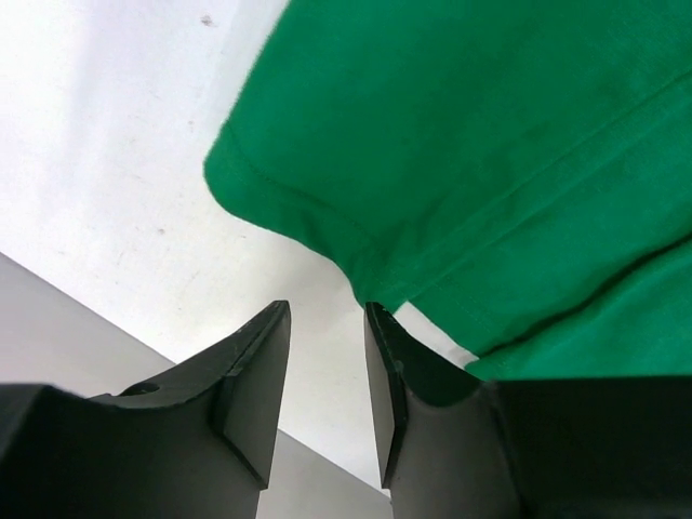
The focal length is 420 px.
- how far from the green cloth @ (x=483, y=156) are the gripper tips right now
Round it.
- 7 centimetres.
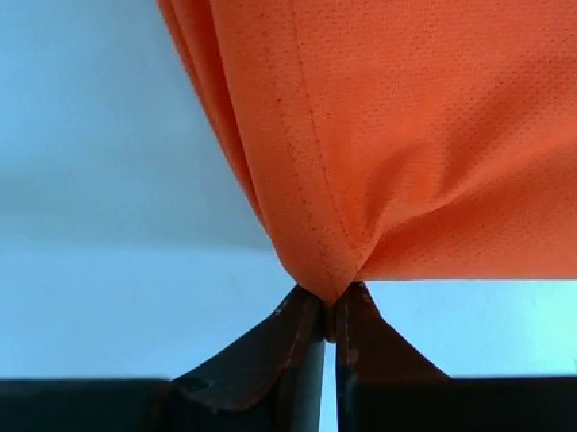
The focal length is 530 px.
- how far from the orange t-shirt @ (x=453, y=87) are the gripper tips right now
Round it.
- 6 centimetres.
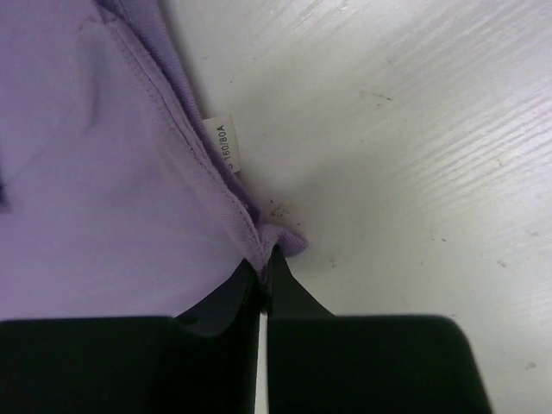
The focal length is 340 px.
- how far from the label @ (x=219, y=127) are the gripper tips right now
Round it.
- 6 centimetres.
